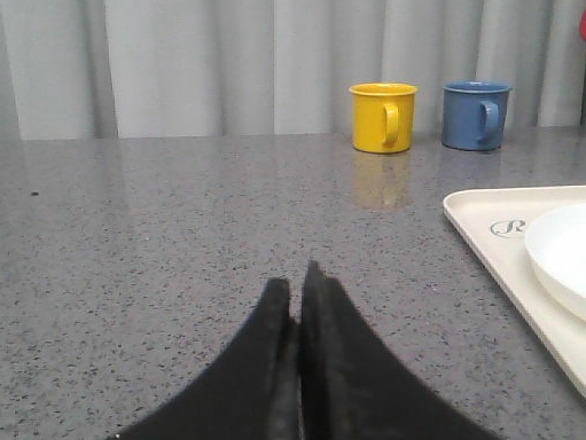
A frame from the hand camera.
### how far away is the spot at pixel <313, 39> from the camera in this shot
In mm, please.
675

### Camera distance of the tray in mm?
434

